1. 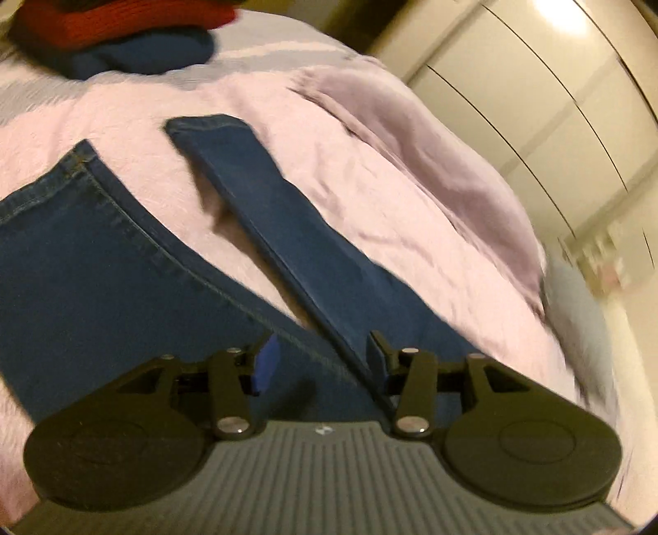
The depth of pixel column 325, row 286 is 232 mm.
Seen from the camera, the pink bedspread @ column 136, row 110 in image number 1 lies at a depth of 221 mm.
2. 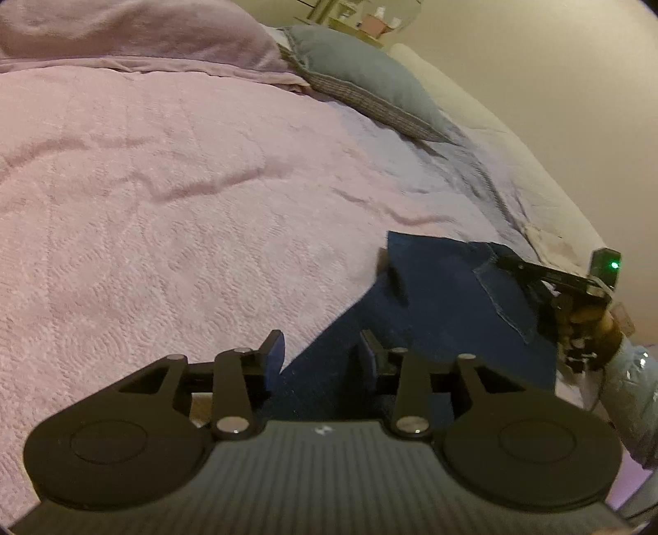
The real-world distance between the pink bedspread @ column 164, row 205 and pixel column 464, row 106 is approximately 1269 mm.
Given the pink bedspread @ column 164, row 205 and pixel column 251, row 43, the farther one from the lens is pixel column 251, row 43.
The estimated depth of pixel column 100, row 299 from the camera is 128 mm.
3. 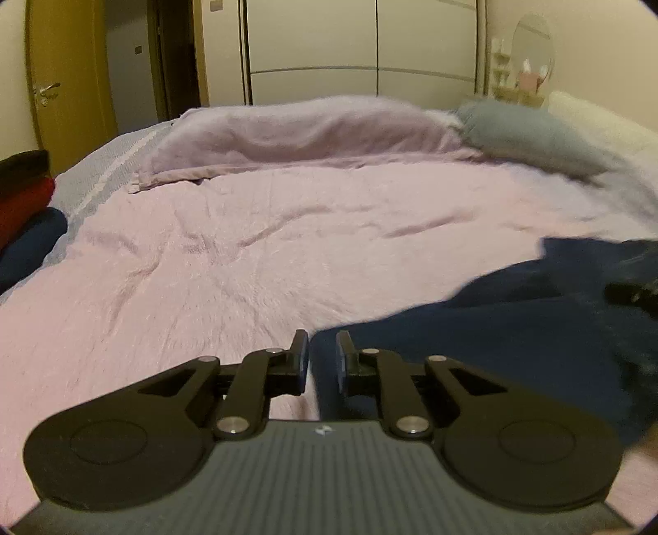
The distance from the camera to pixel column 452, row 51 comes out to 1518 mm.
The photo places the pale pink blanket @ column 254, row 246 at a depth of 323 mm.
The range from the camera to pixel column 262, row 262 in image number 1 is 226 mm.
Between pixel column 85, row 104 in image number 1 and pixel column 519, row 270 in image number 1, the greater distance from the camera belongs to pixel column 519, row 270 in image number 1.
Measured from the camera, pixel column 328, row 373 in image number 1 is 187 mm away.
